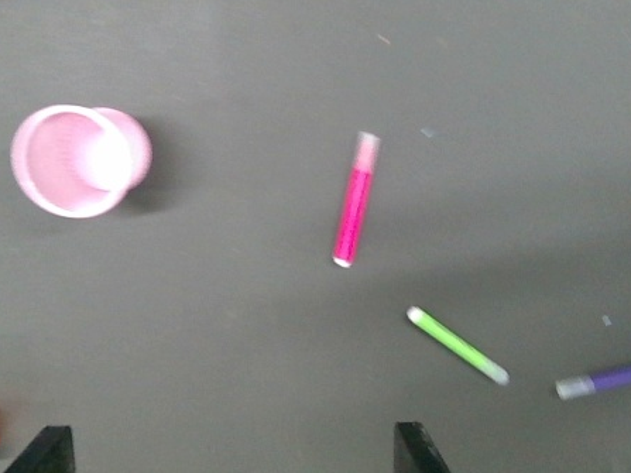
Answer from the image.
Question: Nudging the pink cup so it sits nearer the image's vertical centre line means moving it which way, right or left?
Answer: right

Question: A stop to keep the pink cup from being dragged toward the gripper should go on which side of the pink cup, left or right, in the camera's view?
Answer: right

